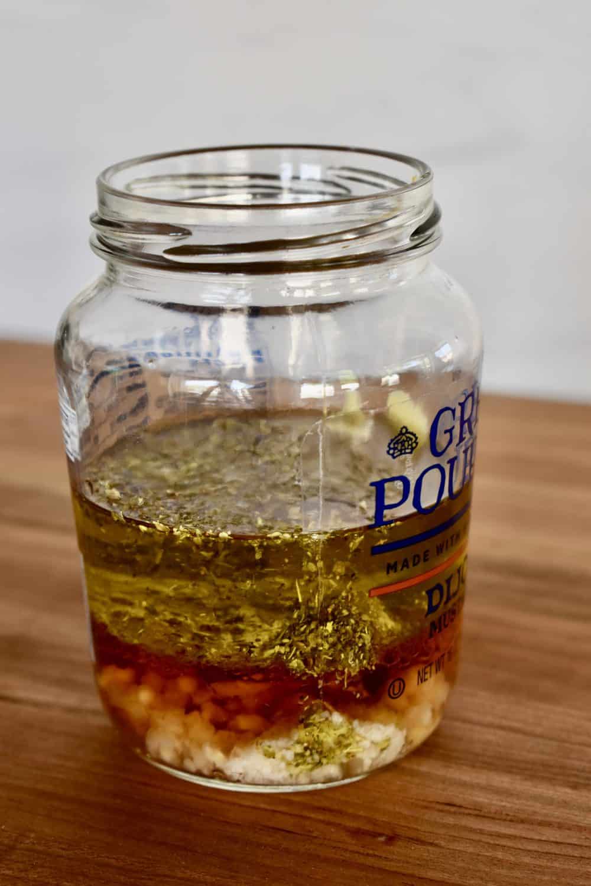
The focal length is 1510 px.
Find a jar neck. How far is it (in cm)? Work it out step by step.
Location: (267, 212)
Edges: (91, 217), (437, 209)
Apparent size = √((437 − 91)² + (217 − 209)²) = 346 px
Physical size ≈ 6.6 cm
Distance from the camera = focal length × physical size ÷ apparent size = 1510 × 6.6 ÷ 346 = 28.8 cm
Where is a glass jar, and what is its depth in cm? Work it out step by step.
Location: (273, 460)
Edges: (264, 145), (278, 788)
Apparent size = √((278 − 264)² + (788 − 145)²) = 643 px
Physical size ≈ 12.7 cm
Distance from the camera = focal length × physical size ÷ apparent size = 1510 × 12.7 ÷ 643 = 29.8 cm
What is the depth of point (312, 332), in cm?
29.8
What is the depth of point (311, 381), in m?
0.290
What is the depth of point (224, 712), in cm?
29.6
